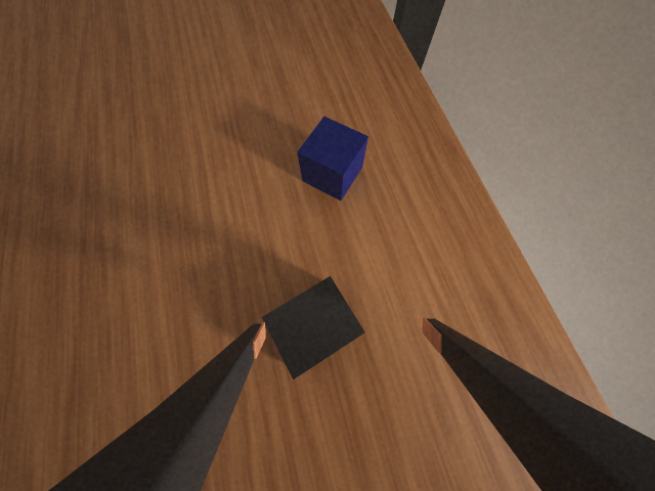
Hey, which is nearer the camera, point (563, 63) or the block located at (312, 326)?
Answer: block located at (312, 326)
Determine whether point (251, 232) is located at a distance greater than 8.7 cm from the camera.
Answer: Yep.
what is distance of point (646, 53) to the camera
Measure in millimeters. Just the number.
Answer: 1487
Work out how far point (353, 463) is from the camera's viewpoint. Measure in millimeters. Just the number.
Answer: 154
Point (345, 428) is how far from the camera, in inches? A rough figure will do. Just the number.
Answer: 6
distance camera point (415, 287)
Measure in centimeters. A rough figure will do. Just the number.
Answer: 19
